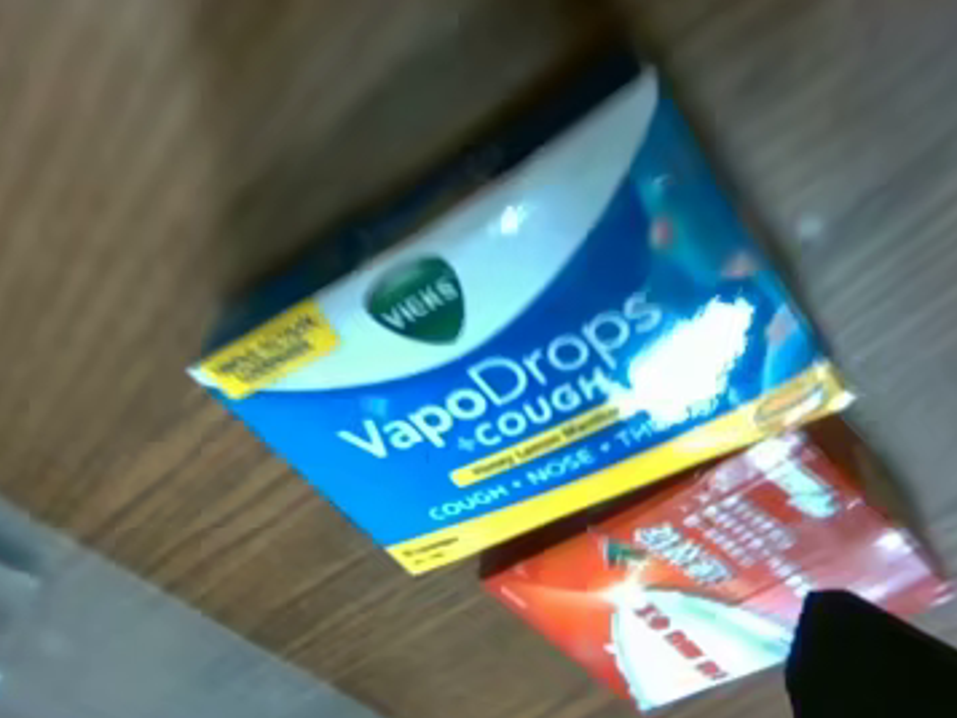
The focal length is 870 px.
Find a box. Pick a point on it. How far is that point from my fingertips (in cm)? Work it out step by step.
Where the fingertips would meet: at (363, 640), depth ≈ 9.5 cm
Box: at (537, 338), depth ≈ 16.9 cm
Forward = object depth - fingertip depth = 16.9 - 9.5 = 7.4 cm
Right of the fingertips ≈ 3.4 cm
Down from the fingertips ≈ -3.1 cm
Total distance = √(forward² + right² + down²) = √(7.4² + 3.4² + (-3.1)²) = 8.7 cm
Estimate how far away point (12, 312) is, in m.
0.227
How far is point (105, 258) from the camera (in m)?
0.213
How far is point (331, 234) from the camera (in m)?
0.201
